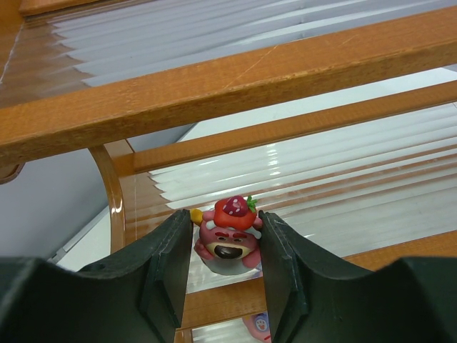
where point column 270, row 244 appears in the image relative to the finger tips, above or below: below
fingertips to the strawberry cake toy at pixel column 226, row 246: 0.025 meters
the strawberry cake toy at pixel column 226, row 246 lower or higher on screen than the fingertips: lower
